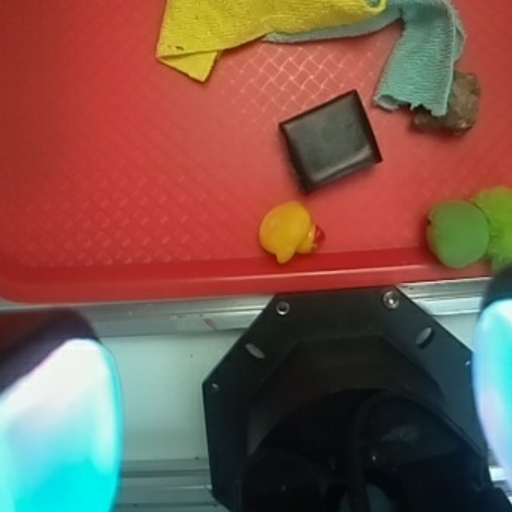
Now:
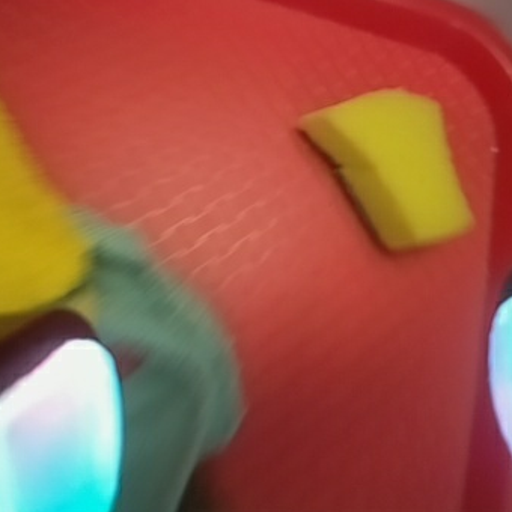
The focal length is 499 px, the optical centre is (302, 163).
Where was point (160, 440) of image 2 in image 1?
[428, 50]
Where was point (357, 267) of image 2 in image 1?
out of view
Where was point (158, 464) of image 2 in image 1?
[431, 60]
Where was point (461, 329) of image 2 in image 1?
out of view
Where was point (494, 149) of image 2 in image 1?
out of view
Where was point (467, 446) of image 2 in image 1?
out of view
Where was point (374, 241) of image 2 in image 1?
out of view
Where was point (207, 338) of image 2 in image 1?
out of view
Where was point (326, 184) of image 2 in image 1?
out of view
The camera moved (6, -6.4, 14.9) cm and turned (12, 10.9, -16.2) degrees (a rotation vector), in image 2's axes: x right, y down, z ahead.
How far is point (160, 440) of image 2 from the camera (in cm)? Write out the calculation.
In image 1: (428, 50)
Lens distortion: too large to triangulate
Depth ≈ 12.9 cm
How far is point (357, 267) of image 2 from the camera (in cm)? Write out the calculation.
In image 1: out of view, so can't triangulate
Depth ≈ 17.9 cm
